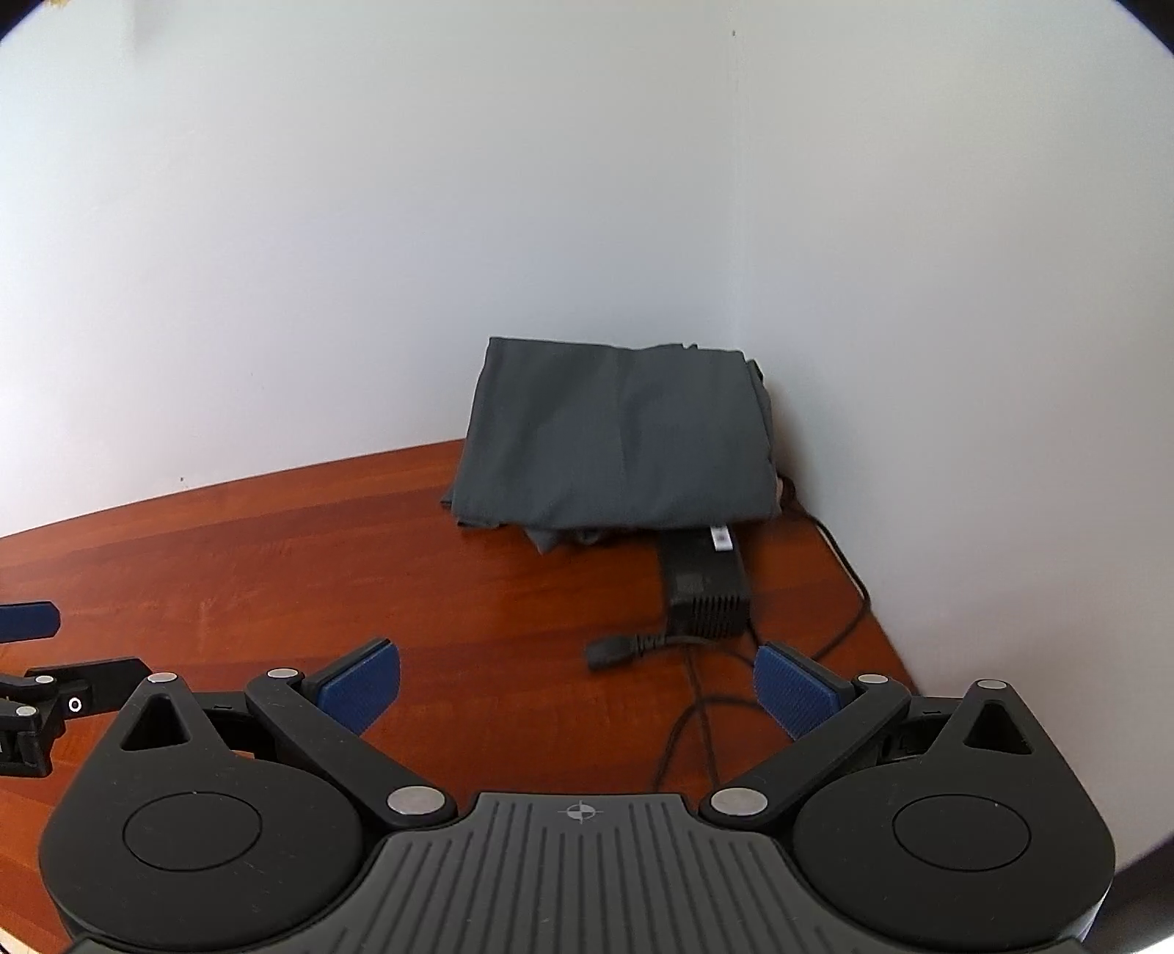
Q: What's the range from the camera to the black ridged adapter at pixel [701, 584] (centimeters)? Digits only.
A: 38.9
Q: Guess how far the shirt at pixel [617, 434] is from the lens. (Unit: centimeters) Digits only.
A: 44.6
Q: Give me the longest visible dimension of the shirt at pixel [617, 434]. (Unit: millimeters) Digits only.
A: 266
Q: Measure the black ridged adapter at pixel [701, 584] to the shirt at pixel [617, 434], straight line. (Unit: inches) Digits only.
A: 5.6
